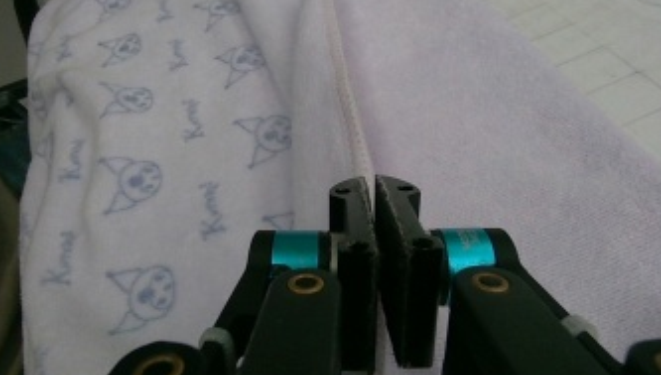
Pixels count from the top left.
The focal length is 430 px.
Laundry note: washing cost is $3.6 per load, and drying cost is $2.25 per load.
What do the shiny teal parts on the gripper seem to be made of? They seem to be made of metal with a coloured finish.
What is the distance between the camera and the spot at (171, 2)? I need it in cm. 26.2
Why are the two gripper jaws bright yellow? The gripper jaws aren't yellow; they are black.
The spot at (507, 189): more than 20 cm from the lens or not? no
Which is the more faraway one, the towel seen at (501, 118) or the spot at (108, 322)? towel seen at (501, 118)
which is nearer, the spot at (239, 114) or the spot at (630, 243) spot at (630, 243)
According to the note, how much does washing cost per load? Washing costs $3.6 per load.
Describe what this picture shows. A black gripper with teal parts is in front of pale, soft fabric, part of which is printed with blue cartoon faces and lettering, with a white surface marked with lines at the upper right.
